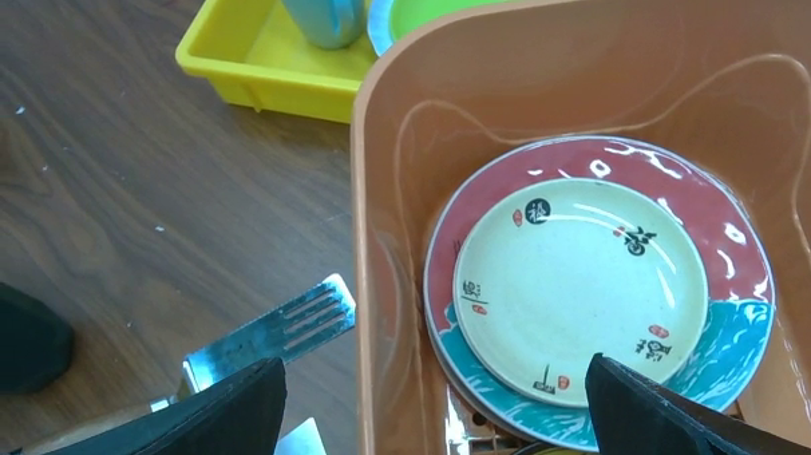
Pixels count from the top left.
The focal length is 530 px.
Which way do you shift the gripper sideways to widen the gap between it and the tray at x=730, y=70?
Answer:
left
Would the gripper's fingertips pass the tray at x=730, y=70 on a forward move of 5 inches? True or false?
Answer:
false
Is the tray at x=730, y=70 to the left or right of the cream plate at x=576, y=269 in the image?
Answer:
right
Determine whether the tray at x=730, y=70 is down or up from the cream plate at x=576, y=269 in the image.
Answer:
up
